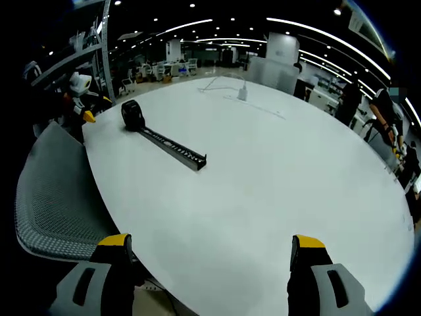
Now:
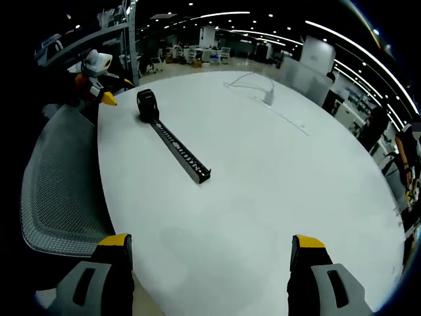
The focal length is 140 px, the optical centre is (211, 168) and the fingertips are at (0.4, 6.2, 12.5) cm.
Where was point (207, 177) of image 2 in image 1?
[203, 163]
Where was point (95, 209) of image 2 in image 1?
[93, 210]
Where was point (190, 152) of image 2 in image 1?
[182, 146]
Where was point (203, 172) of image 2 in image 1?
[199, 159]
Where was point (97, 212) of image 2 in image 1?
[95, 214]
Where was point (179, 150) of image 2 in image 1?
[172, 146]
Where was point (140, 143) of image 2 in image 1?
[130, 149]
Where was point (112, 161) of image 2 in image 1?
[106, 168]
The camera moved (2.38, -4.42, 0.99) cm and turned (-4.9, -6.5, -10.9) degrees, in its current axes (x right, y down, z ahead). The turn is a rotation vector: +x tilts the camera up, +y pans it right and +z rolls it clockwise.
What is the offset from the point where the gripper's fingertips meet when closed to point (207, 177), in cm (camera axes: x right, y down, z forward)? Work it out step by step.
Same point in image 1: (203, 163)
Lens distortion: small
Corrected for the turn = (203, 163) rotated by (4.9, 6.5, 10.9) degrees = (221, 151)
Shift in y = 151 - 177 = -26 px
Pixels from centre = 151 - 168 = -17 px
Depth = (focal length * move down - pixels from centre * move ahead) / shift = (140 * (-4.42) - (-17) * 0.99) / (-26) = (-618.8 - (-16.83)) / (-26) = -601.97 / (-26) = 23.2 cm
Right of the camera ~ -0.8 cm
Down from the camera ~ 1.6 cm
From the fingertips = (right, down, depth) - fingertips = (-0.8, 1.6, 23.2) - (0.4, 6.2, 12.5) = (-1.2, -4.6, 10.7) cm
Between the fingers? no
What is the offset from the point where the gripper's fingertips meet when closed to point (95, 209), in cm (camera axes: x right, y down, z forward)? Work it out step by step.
Same point in image 1: (93, 210)
Lens distortion: too large to triangulate
Depth ~ 17.8 cm
Right of the camera ~ -20.8 cm
Down from the camera ~ 7.3 cm
From the fingertips = (right, down, depth) - fingertips = (-20.8, 7.3, 17.8) - (0.4, 6.2, 12.5) = (-21.2, 1.1, 5.3) cm
Between the fingers? no
